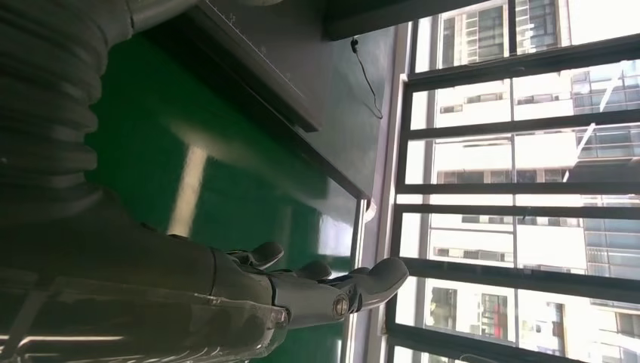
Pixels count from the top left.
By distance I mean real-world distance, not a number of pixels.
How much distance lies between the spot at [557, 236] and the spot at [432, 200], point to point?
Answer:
~3.0 feet
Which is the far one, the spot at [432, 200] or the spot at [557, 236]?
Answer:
the spot at [432, 200]
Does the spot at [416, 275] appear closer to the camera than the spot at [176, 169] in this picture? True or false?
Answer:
false
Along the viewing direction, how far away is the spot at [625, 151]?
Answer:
~7.5 feet
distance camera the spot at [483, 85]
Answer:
~9.6 feet
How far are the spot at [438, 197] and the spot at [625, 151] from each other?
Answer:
~4.3 feet
